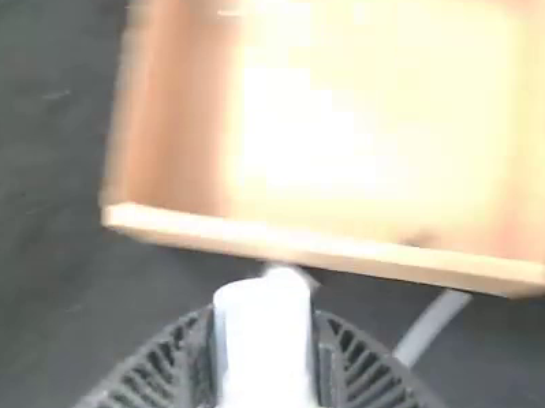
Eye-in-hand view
What is the distance between the camera and pixel (529, 370)?
[A] 40.3 inches
[B] 19.7 inches
[C] 82.4 inches
[D] 9.6 inches
D
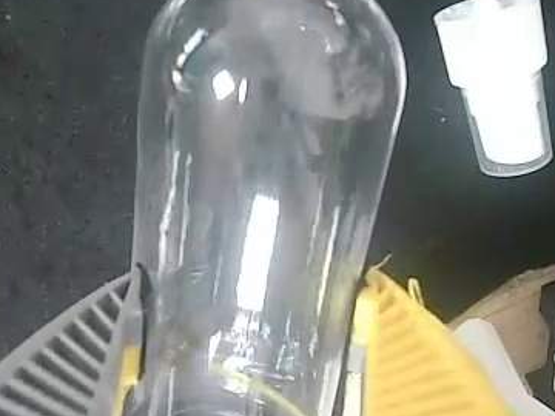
What is the distance between the camera and pixel (65, 262)?
[A] 34.9 inches
[B] 8.7 inches
[C] 4.4 inches
[D] 17.5 inches
B
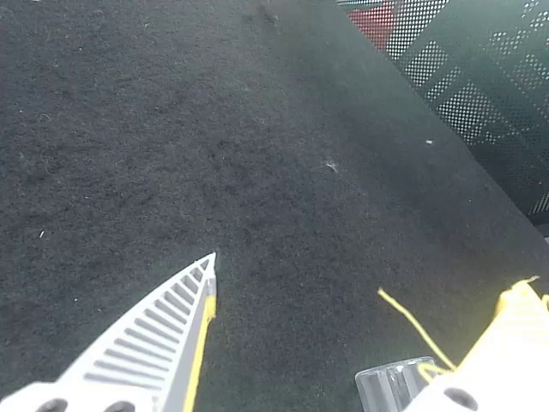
What is the distance between the camera and pixel (278, 325)?
[A] 14.8 inches
[B] 8.5 inches
[C] 25.8 inches
B
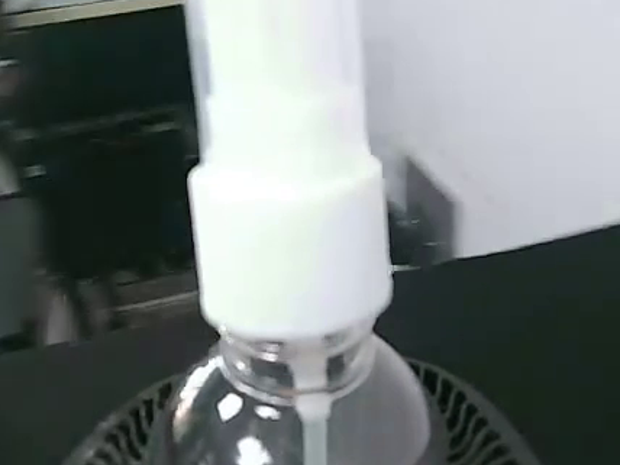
What is the distance between the camera and pixel (354, 294)?
[A] 3.6 inches
[B] 2.5 inches
A
